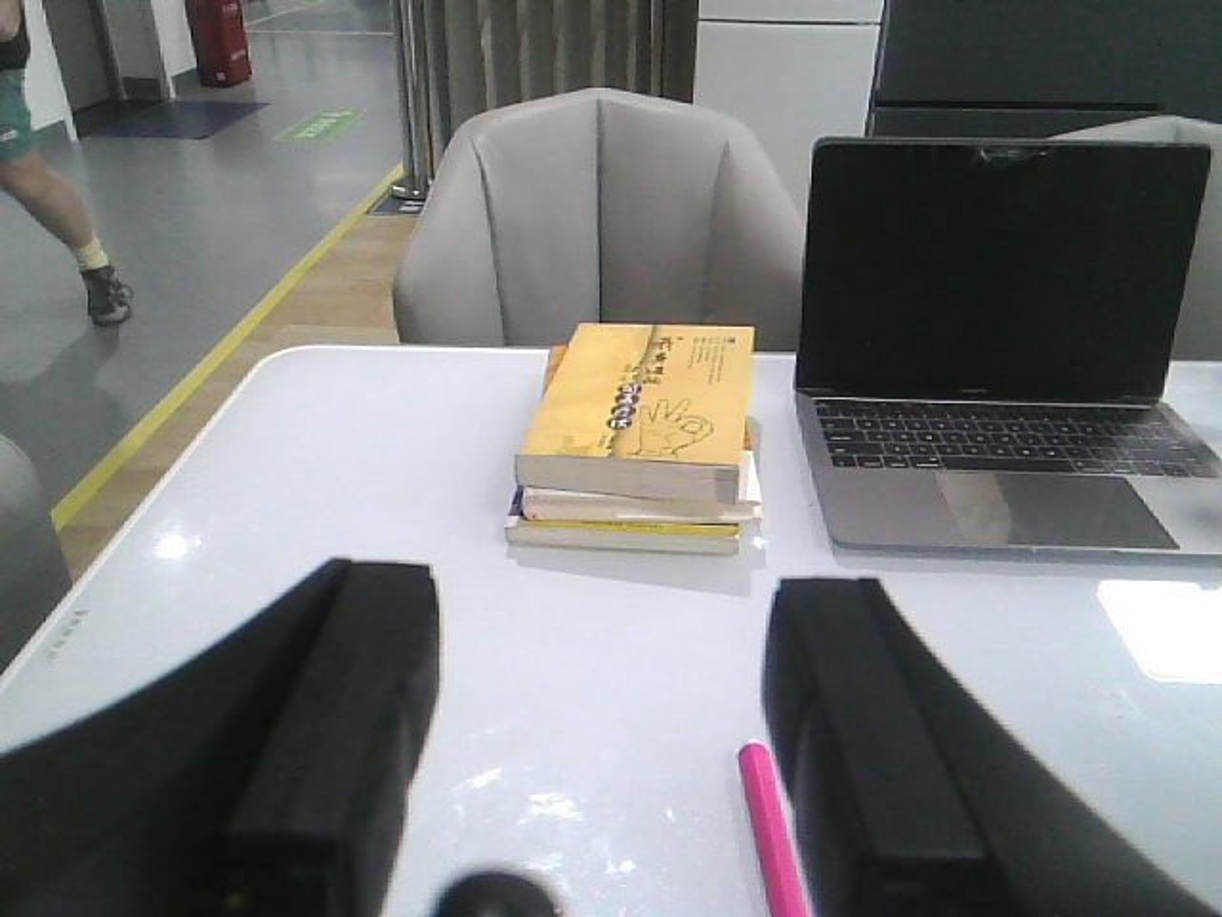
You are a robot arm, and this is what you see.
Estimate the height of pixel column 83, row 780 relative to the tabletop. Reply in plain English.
Its height is 32.5 centimetres.
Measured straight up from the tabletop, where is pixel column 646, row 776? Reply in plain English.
It's 0.0 centimetres up.
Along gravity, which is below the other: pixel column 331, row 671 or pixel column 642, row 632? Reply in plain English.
It's pixel column 642, row 632.
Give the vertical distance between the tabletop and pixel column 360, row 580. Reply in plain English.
Its height is 31.2 centimetres.
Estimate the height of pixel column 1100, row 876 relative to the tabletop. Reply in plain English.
It's 32.1 centimetres up.
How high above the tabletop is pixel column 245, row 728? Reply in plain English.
Its height is 32.0 centimetres.
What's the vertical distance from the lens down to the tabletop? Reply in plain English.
It's 38.2 centimetres up.
